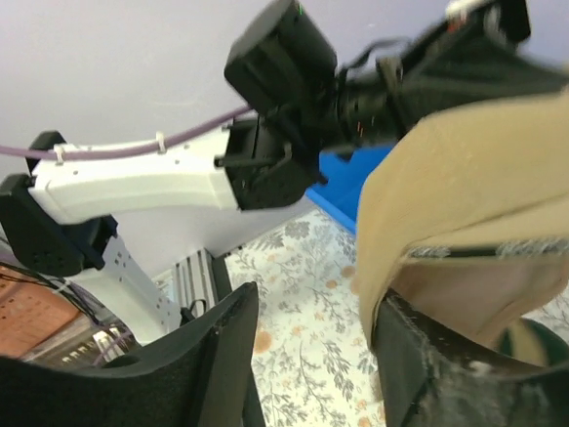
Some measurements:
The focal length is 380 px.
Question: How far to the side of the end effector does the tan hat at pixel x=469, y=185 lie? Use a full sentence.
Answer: Lining my fingers up with the tan hat at pixel x=469, y=185 takes a sideways move of 4.4 cm right.

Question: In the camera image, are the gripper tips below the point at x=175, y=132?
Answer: Yes.

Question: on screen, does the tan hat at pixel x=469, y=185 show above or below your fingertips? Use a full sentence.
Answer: In the camera image, the tan hat at pixel x=469, y=185 is above the fingertips.

